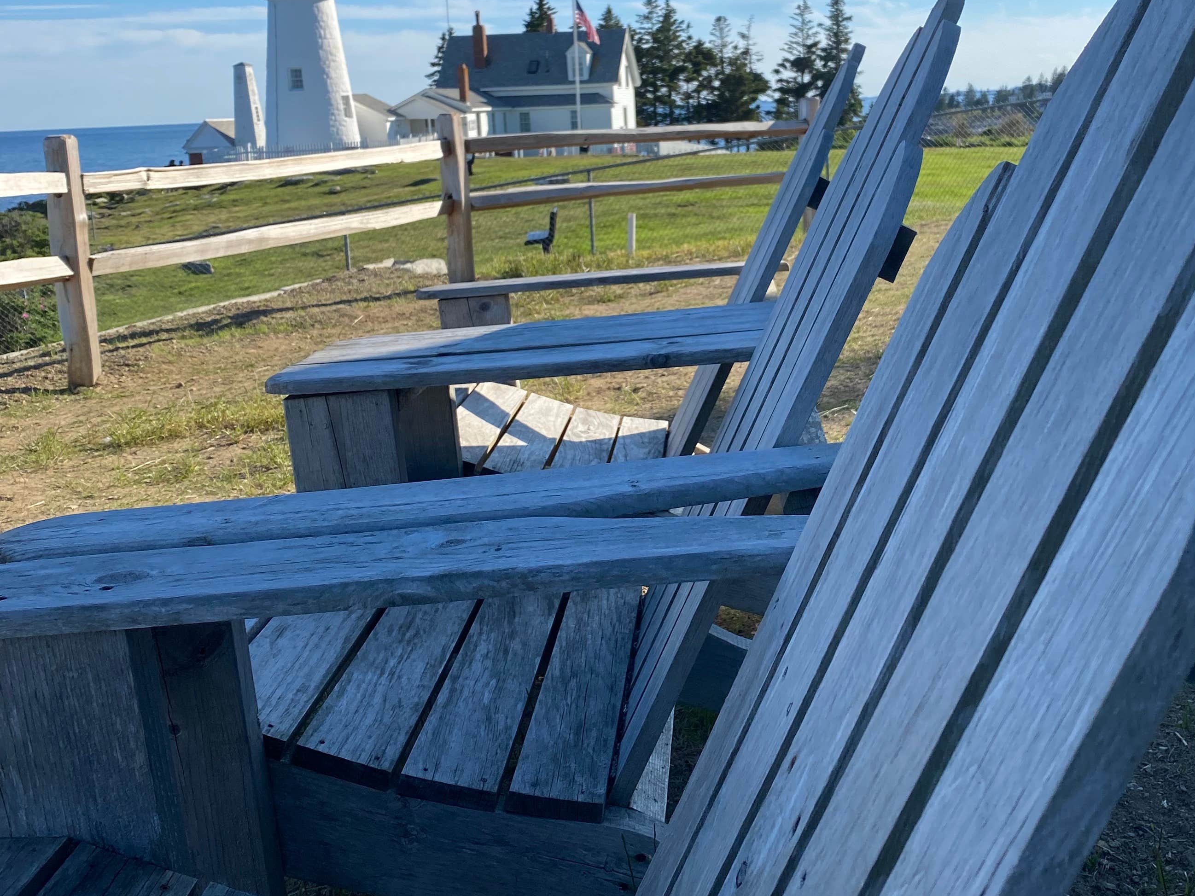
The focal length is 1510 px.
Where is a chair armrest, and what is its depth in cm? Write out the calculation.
Pixel: (533, 349)
Edge pixels: (266, 382), (767, 327)
Size in the image = sqrt((767 - 266)^2 + (382 - 327)^2) = 504 px
Real size ≈ 50.4 cm
Distance from the camera = focal length * real size / size in the image = 1510 * 50.4 / 504 = 151.0 cm
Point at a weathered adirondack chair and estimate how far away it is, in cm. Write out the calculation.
Pixel: (556, 670)
Edge pixels: (363, 885), (957, 2)
Size in the image = sqrt((957 - 363)^2 + (885 - 2)^2) = 1064 px
Real size ≈ 91.1 cm
Distance from the camera = focal length * real size / size in the image = 1510 * 91.1 / 1064 = 129.3 cm
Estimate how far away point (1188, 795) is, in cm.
143.1
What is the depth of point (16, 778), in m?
1.177
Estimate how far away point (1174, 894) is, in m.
1.349
